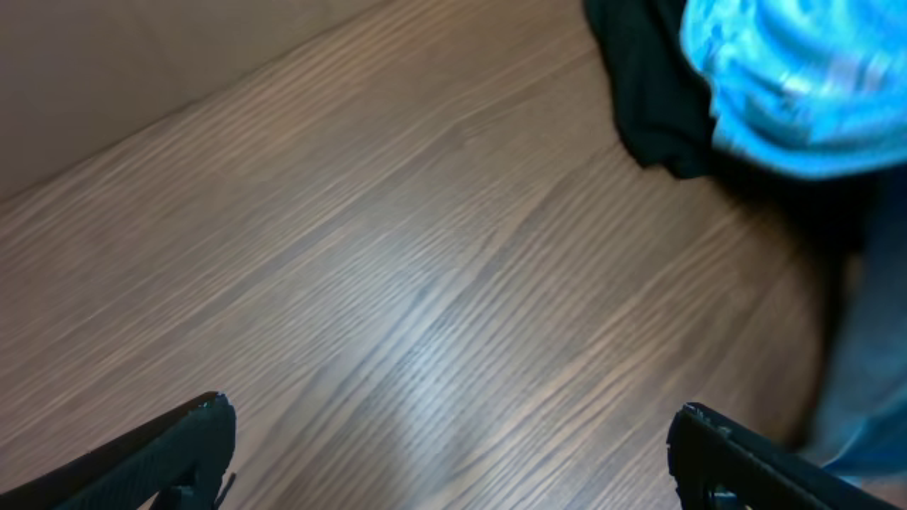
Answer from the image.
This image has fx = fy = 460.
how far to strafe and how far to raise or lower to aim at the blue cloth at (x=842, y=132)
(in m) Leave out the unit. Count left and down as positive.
-0.306, -0.002

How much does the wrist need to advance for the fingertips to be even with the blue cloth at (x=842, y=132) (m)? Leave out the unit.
0.296

